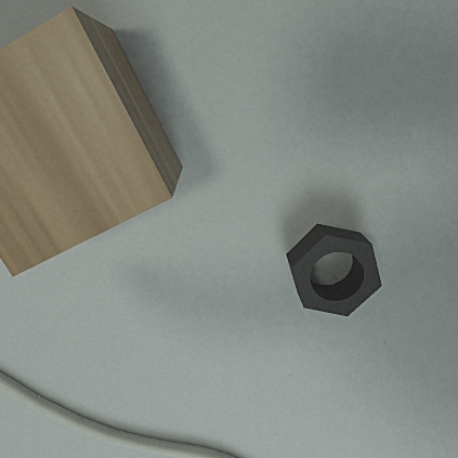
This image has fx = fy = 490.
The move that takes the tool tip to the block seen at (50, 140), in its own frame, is 0.04 m left, 0.04 m up and 0.05 m forward.
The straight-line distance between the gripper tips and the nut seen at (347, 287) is 0.10 m.
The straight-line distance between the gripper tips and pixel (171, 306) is 0.10 m.
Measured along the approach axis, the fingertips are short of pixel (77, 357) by 0.10 m.
